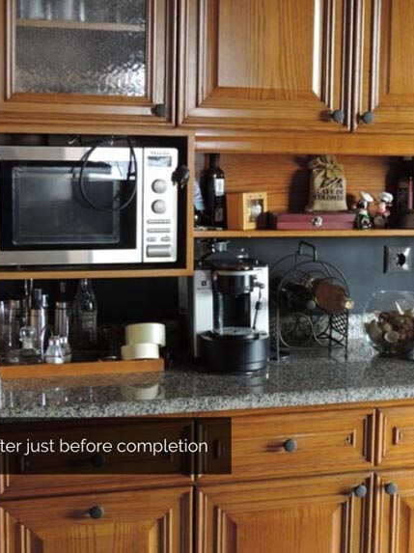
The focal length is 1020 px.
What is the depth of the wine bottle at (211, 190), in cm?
297.1
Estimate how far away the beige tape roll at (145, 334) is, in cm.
278.7
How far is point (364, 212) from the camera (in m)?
3.06
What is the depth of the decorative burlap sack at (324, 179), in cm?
307.2
